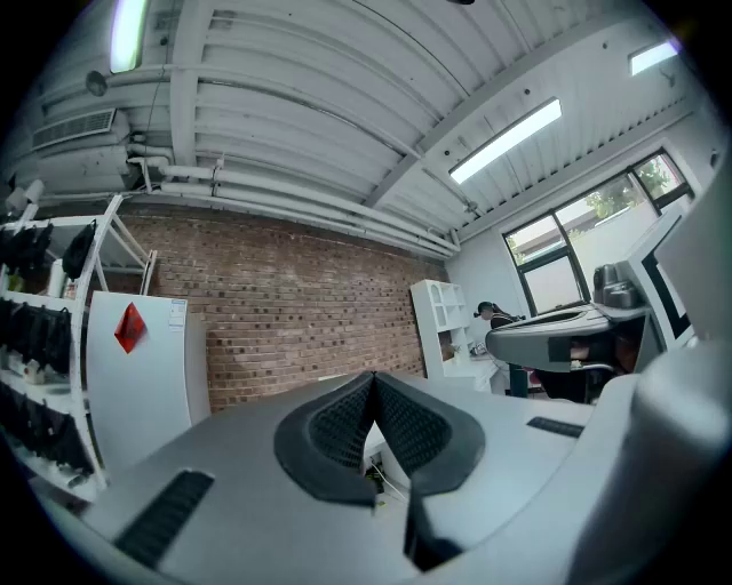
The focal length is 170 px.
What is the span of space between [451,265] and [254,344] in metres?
3.099

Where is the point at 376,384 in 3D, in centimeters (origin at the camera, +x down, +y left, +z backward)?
(5.7, -0.5, -9.7)

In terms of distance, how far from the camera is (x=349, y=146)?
1232 mm

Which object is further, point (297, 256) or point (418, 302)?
point (418, 302)

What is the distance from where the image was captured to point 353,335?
1.566 metres

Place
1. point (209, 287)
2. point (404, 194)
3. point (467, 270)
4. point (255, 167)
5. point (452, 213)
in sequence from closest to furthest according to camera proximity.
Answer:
point (209, 287) → point (255, 167) → point (404, 194) → point (452, 213) → point (467, 270)

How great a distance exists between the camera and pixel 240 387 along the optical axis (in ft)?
3.027

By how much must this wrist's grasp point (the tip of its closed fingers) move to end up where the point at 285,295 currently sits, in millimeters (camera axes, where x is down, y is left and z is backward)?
(-16, 676, -1198)

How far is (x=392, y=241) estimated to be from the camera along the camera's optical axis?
223.5 cm

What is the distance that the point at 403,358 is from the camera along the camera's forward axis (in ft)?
5.984

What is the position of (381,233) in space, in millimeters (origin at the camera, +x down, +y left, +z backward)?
(-678, -151, -1987)

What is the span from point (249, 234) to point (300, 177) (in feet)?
2.402

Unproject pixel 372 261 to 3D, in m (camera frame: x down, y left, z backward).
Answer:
(-0.346, -0.042, -1.990)

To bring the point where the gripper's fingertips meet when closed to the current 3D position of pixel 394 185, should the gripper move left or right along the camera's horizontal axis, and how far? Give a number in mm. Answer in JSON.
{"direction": "right", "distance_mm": 236}

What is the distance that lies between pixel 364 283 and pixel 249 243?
1.143m

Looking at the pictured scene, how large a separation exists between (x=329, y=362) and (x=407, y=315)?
1.108m

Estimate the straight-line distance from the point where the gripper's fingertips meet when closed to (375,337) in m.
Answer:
1.643

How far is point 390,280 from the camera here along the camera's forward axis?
2.074 m

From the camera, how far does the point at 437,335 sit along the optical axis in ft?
5.940

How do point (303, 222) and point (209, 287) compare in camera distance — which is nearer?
point (209, 287)

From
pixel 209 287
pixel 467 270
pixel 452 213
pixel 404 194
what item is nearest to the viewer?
pixel 209 287

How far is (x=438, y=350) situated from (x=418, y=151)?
1.975 meters

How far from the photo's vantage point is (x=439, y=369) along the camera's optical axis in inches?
68.45

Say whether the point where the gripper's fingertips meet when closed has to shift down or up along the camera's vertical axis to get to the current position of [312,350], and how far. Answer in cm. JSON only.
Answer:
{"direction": "down", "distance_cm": 42.5}

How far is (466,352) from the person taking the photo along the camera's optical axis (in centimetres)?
208.4

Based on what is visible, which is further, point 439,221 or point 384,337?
point 439,221

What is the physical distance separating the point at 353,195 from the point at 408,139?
0.832 m
